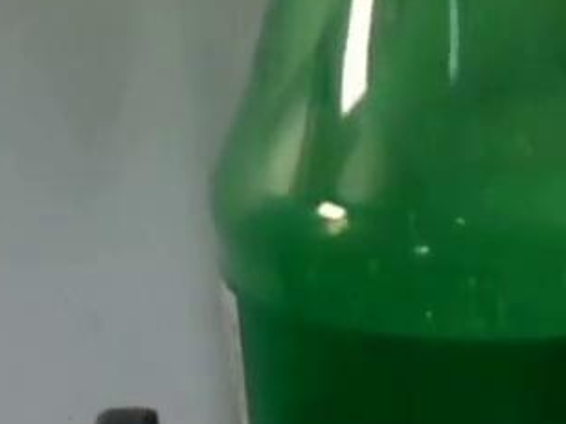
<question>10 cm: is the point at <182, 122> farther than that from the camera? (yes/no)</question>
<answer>Yes</answer>
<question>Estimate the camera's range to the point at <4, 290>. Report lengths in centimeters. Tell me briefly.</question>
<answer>Approximately 17.6 cm.</answer>
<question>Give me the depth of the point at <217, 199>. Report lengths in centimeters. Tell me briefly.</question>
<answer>Around 17.2 cm.</answer>
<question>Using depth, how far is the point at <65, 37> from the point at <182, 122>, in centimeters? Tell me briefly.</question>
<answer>Somewhere around 2.2 cm.</answer>
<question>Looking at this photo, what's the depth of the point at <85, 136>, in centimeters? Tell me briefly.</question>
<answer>Estimated at 16.9 cm.</answer>
